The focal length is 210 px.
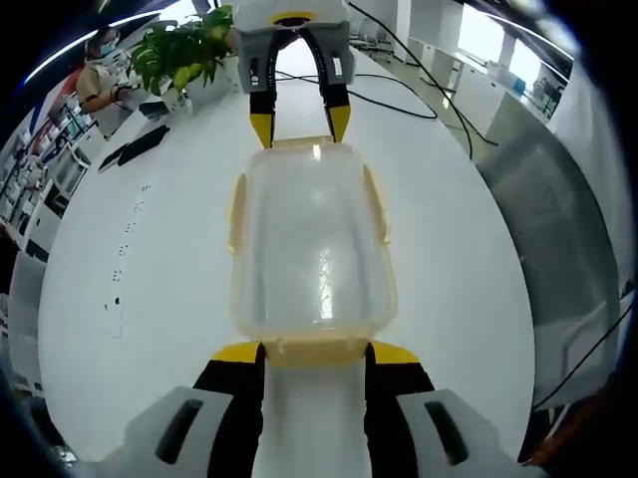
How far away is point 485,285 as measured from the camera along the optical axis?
19.0cm

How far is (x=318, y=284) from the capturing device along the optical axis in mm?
183

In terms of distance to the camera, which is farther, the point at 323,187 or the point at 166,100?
the point at 166,100

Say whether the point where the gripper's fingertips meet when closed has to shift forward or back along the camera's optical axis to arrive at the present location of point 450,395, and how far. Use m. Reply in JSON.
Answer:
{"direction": "back", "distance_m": 0.074}

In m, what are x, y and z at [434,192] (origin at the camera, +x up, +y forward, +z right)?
(0.074, 0.251, 0.163)

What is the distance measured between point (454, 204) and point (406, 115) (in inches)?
9.53

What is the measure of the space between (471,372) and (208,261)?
31.9 cm

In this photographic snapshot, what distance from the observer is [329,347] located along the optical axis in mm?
112

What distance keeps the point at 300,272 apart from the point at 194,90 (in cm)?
57.1

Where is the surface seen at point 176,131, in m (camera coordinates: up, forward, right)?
(0.277, 0.370, -0.334)

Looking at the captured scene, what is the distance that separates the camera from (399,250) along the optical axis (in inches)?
8.49

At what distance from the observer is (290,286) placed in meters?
0.184

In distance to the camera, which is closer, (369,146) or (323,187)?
(323,187)

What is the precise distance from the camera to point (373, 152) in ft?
0.940

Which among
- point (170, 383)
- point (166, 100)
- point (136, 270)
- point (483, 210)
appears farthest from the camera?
point (166, 100)

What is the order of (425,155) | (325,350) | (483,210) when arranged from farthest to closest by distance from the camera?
(425,155) → (483,210) → (325,350)

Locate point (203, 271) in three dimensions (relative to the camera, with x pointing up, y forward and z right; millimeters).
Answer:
(-28, 213, -126)

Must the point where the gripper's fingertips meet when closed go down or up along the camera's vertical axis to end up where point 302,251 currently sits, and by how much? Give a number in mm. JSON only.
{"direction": "up", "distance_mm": 46}

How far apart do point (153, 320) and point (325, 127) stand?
0.385 metres

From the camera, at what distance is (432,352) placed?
16.6 cm

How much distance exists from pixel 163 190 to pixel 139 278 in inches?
6.04

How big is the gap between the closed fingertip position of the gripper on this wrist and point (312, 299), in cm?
5.3

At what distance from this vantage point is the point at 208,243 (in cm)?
22.8

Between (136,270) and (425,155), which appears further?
(425,155)

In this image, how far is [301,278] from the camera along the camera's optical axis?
0.187m

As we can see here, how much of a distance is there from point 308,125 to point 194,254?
276mm

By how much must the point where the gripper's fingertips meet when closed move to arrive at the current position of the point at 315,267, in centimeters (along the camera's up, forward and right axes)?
(3.2, 6.6, 0.2)
